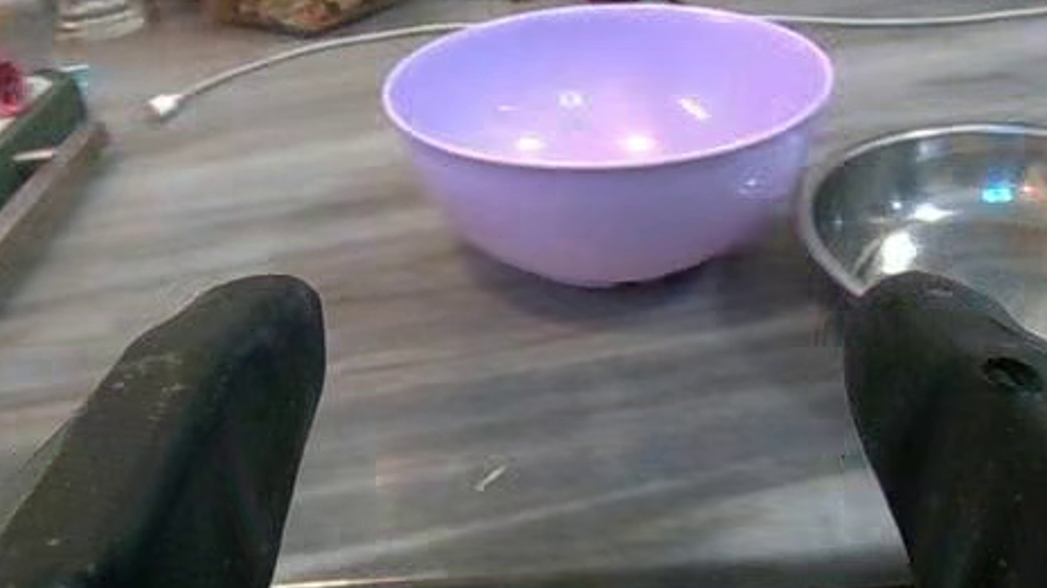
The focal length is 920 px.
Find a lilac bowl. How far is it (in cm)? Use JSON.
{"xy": [604, 127], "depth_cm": 34.6}
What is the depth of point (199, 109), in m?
0.473
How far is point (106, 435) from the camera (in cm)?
6.5
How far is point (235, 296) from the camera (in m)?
0.091
